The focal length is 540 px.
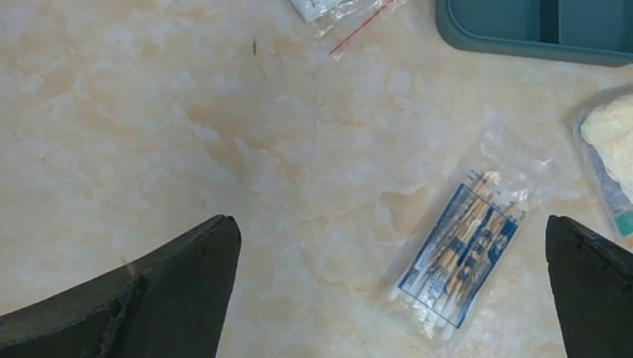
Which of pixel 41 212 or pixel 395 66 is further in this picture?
pixel 395 66

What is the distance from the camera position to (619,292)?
94 mm

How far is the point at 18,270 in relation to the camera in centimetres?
30.4

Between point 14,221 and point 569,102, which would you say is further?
point 569,102

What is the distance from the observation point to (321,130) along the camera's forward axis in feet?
1.057

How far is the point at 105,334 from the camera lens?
0.087 m

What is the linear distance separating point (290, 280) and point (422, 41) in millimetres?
166

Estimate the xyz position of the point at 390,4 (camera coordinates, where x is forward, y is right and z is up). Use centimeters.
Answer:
(33.2, 4.7, 11.0)

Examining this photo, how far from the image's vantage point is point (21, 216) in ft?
1.004

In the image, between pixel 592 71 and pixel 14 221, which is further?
pixel 592 71

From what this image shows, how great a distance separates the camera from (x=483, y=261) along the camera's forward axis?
31.6 cm

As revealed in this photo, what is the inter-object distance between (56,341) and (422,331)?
0.869 ft

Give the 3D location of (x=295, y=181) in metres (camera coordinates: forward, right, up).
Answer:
(0.319, -0.011, -0.001)

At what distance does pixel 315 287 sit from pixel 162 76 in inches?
5.82

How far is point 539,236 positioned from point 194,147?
8.53 inches

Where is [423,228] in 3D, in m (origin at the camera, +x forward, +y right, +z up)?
(0.322, 0.066, -0.030)

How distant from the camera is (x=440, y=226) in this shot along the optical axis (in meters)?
0.314

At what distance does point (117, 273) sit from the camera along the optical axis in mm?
108

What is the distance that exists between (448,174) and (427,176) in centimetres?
1.4

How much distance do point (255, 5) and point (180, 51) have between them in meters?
0.051

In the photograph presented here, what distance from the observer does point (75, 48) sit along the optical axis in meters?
0.315
